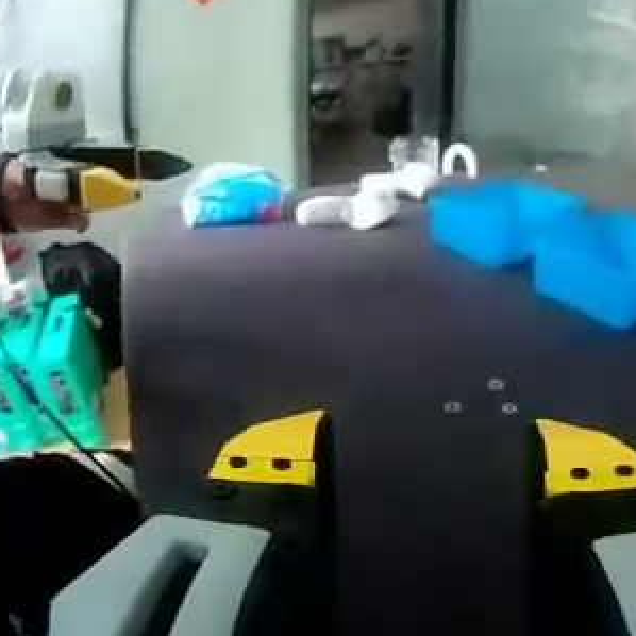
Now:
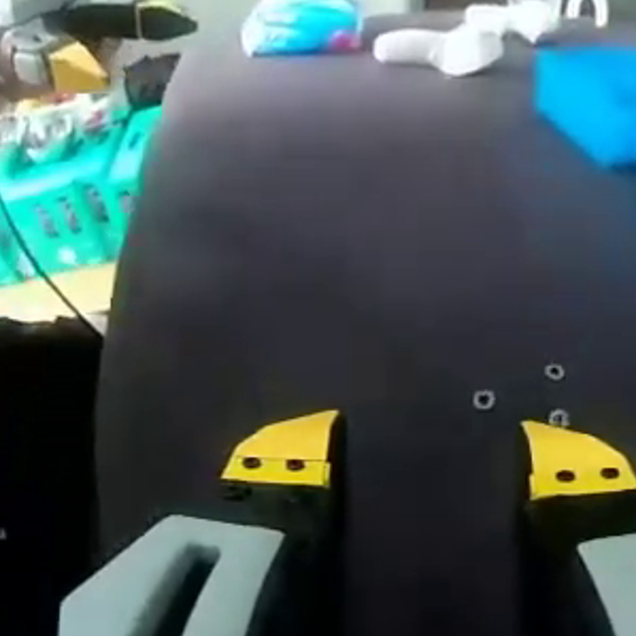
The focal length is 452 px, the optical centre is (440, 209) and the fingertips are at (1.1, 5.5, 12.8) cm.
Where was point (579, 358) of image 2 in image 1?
[513, 374]
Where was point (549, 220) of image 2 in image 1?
[464, 305]
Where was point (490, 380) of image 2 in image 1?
[454, 395]
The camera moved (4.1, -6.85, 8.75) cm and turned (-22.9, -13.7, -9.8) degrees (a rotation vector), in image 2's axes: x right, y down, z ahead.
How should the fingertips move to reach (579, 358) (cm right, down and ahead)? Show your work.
Match in image 1: (513, 374)
Lens distortion: noticeable, but triangulation still works here
Corrected for the turn = (513, 374) rotated by (22.9, 13.7, 9.8) degrees = (608, 210)
Shift in y = 210 - 358 = -148 px
Pixels from centre = 210 - 209 = 1 px
Depth = (focal length * move down - pixels from centre * move ahead) / shift = (452 * (-6.85) - 1 * 8.75) / (-148) = (-3096.2 - 8.75) / (-148) = -3104.95 / (-148) = 21.0 cm
Right of the camera: about 6.9 cm
Down from the camera: about 7.4 cm
Offset = (right, down, depth) - fingertips = (6.9, 7.4, 21.0) - (1.1, 5.5, 12.8) = (5.8, 1.9, 8.2) cm
Would the fingertips close on that exact spot? no
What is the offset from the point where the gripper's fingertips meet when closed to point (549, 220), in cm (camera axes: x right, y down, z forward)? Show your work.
Match in image 1: (464, 305)
Lens distortion: small
Corrected for the turn = (464, 305) rotated by (22.9, 13.7, 9.8) degrees = (575, 135)
Shift in y = 135 - 220 = -85 px
Pixels from centre = 135 - 209 = -74 px
Depth = (focal length * move down - pixels from centre * move ahead) / shift = (452 * (-6.85) - (-74) * 8.75) / (-85) = (-3096.2 - (-647.5)) / (-85) = -2448.7 / (-85) = 28.8 cm
Right of the camera: about 7.1 cm
Down from the camera: about 0.7 cm
Offset = (right, down, depth) - fingertips = (7.1, 0.7, 28.8) - (1.1, 5.5, 12.8) = (6.0, -4.8, 16.0) cm
Would the fingertips close on that exact spot? no
